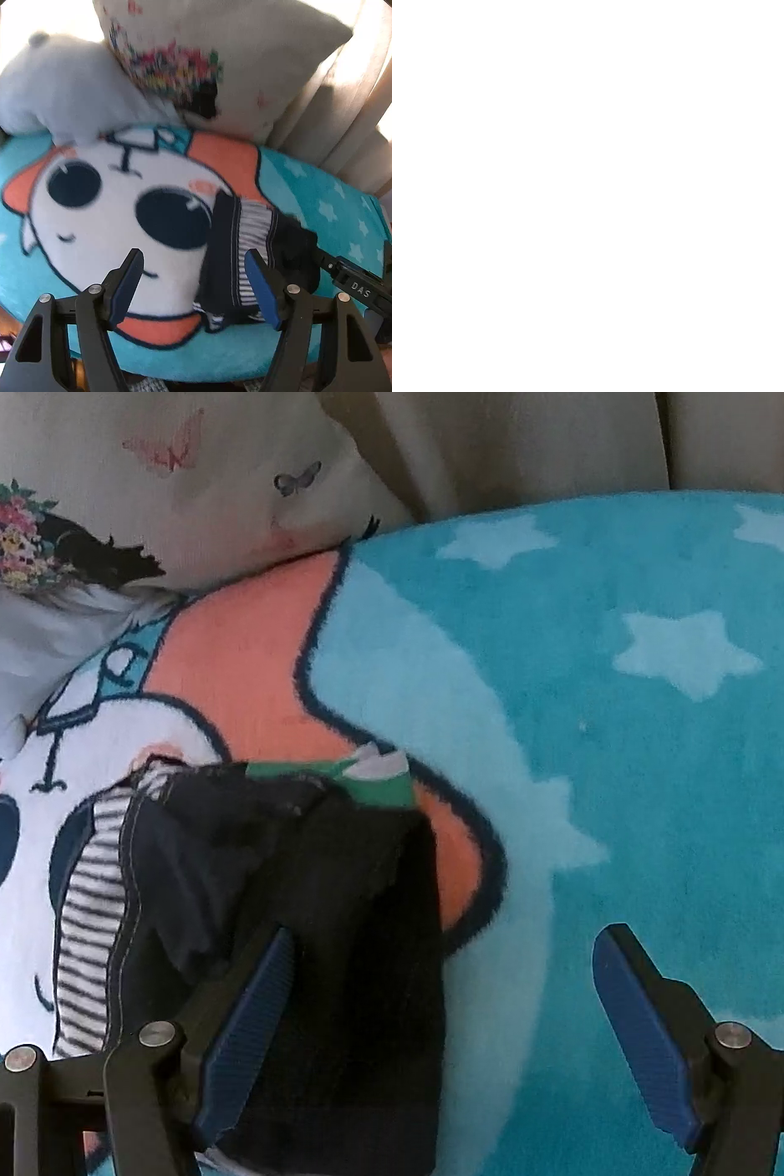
Q1. How far does the floral pillow @ [76, 443] sit from the spot at pixel [121, 818]?
A1. 18.3 centimeters.

Q2. Measure how much further back the spot at pixel [121, 586] is relative to the floral pillow @ [76, 443].
A2. 13.9 centimeters.

Q3. Depth estimate for the spot at pixel [335, 1068], please.
A3. 12.0 centimeters.

Q4. How much is the distance from the spot at pixel [263, 1127] to the spot at pixel [121, 586]?
A4. 34.1 centimeters.

Q5. What distance separates the spot at pixel [144, 1014] from the camera?
A5. 13.0 centimeters.

